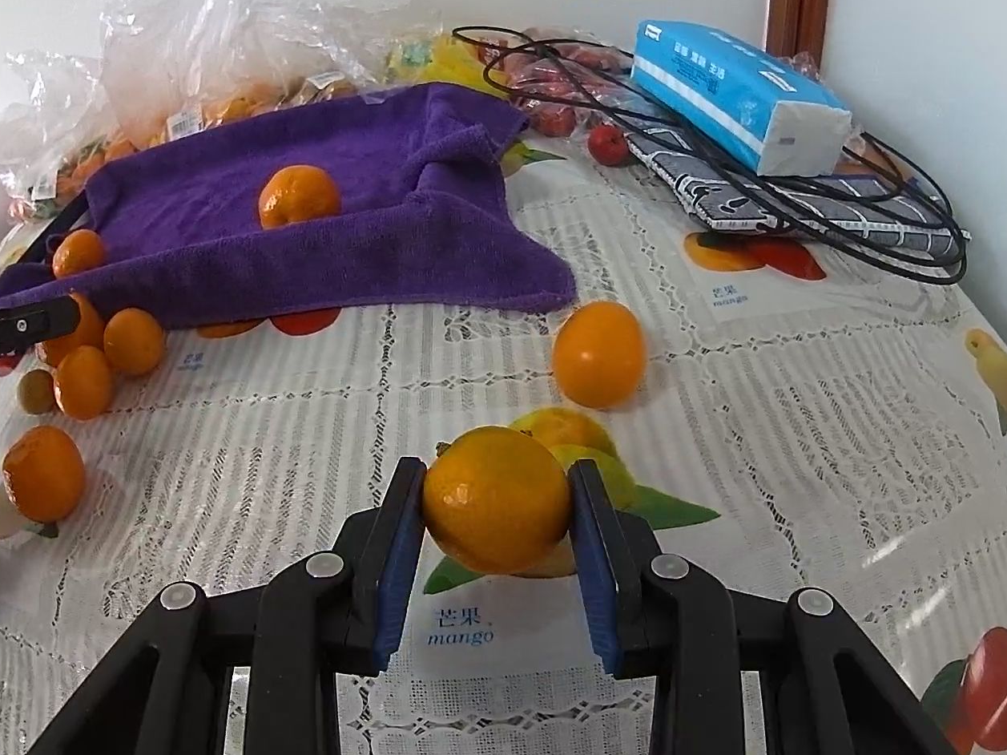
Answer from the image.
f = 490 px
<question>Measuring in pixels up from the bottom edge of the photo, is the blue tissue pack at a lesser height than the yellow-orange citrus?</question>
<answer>no</answer>
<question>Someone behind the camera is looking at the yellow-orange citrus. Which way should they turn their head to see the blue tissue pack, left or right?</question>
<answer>right</answer>
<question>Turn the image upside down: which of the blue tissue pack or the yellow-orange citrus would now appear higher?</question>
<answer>the yellow-orange citrus</answer>
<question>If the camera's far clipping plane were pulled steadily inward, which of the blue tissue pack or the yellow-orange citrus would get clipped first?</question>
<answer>the blue tissue pack</answer>
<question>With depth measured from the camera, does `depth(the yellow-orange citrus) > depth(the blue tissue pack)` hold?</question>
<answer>no</answer>
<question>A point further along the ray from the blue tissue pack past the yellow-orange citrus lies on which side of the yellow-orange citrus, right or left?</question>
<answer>left</answer>
